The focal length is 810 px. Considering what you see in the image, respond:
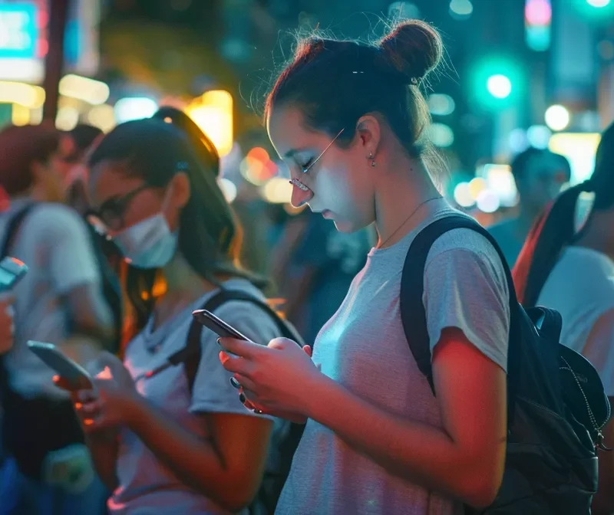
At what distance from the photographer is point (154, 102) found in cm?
2225

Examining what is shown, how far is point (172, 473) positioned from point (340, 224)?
1045 mm

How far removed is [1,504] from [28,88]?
8239mm

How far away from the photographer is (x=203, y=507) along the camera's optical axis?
8.47 ft

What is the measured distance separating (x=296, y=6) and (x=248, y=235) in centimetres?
2485

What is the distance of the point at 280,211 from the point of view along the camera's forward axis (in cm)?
1208

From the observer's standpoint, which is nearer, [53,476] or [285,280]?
[53,476]

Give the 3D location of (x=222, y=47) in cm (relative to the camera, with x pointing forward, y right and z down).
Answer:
(3178, -333, -823)

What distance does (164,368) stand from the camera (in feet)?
8.91

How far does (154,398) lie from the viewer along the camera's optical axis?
2.67 m

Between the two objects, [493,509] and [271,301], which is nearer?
[493,509]

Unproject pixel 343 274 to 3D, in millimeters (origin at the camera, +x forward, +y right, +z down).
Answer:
(6328, 285, 135)

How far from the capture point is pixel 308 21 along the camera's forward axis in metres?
2.82

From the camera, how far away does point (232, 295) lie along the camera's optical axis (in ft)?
9.04

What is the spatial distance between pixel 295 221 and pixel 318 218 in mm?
666

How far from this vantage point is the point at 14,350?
4203 mm

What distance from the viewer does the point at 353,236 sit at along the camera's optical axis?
646 cm

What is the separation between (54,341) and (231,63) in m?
28.7

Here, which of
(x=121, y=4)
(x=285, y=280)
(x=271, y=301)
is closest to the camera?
(x=271, y=301)

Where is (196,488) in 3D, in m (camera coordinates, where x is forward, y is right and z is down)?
(2.57, -0.35, 0.73)

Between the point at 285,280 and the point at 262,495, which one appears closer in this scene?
the point at 262,495

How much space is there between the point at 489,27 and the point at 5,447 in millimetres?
19535

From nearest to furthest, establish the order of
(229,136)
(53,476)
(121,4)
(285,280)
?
(53,476)
(285,280)
(229,136)
(121,4)
